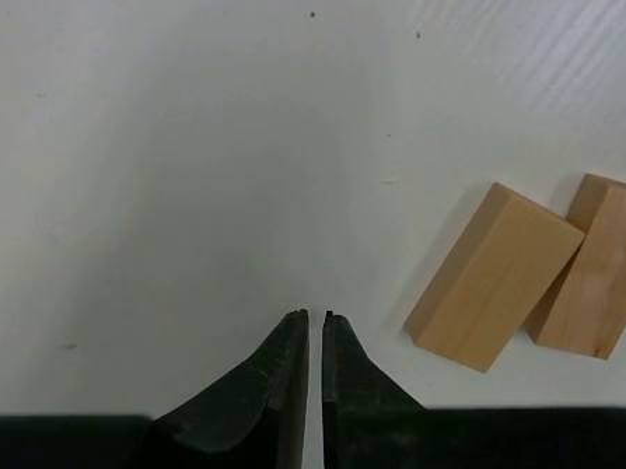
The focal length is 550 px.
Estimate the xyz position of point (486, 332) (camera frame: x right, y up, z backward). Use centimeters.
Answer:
(5.0, -2.8, -15.3)

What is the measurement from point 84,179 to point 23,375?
0.067 metres

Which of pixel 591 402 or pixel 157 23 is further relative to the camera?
pixel 591 402

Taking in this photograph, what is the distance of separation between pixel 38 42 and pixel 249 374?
9.3cm

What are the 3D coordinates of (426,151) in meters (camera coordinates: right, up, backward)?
(0.030, 0.022, -0.145)

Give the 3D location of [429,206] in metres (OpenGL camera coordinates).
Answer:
(0.032, 0.008, -0.151)

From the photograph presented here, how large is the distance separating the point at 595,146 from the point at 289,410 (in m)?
0.115

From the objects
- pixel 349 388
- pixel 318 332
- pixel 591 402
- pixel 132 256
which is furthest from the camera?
pixel 591 402

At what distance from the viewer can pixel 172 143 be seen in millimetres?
142

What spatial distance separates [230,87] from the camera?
5.39 inches

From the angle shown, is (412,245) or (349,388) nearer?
(349,388)

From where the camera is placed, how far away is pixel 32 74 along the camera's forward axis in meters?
0.134

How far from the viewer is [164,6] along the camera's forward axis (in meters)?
0.130

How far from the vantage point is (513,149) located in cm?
14.5

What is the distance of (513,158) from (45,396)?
6.09 inches

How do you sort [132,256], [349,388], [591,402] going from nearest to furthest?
1. [349,388]
2. [132,256]
3. [591,402]

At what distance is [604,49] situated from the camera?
0.448 ft

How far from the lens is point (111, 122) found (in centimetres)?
13.9

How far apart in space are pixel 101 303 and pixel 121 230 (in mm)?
24

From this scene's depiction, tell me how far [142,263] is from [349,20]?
0.276 feet

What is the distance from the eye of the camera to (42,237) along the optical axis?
149 mm

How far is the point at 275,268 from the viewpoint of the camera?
6.13 inches
